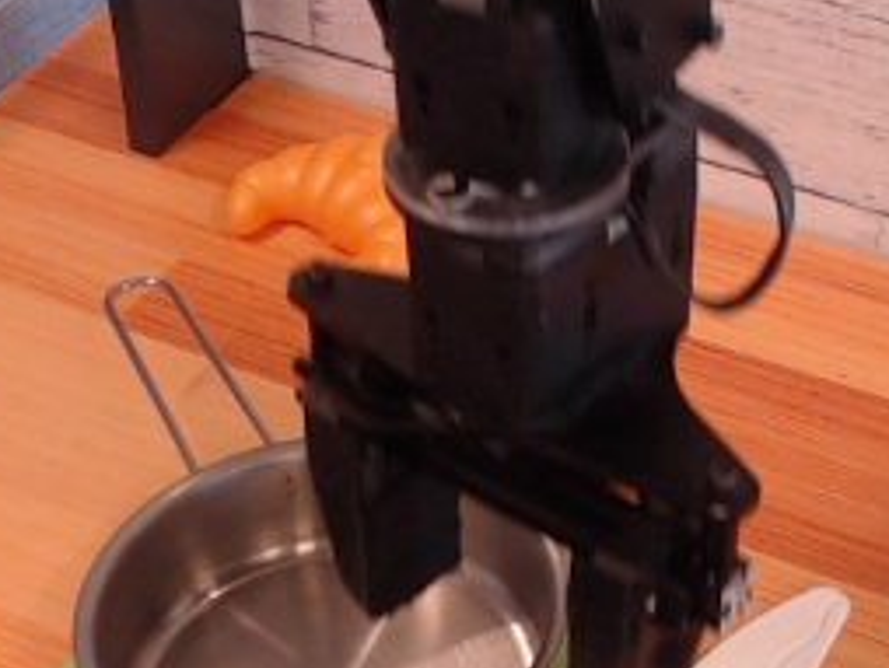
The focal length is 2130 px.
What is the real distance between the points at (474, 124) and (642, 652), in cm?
9.6
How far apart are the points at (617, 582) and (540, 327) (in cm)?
4.5
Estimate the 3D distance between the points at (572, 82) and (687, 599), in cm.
9.1
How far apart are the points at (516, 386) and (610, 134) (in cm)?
4.4
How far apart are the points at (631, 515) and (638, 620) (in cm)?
1.8
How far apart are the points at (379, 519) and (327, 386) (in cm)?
2.9
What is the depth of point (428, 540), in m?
0.420
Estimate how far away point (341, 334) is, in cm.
38.1
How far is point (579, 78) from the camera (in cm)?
32.2
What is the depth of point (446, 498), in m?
0.418
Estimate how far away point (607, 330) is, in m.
0.360
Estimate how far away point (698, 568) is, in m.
0.358
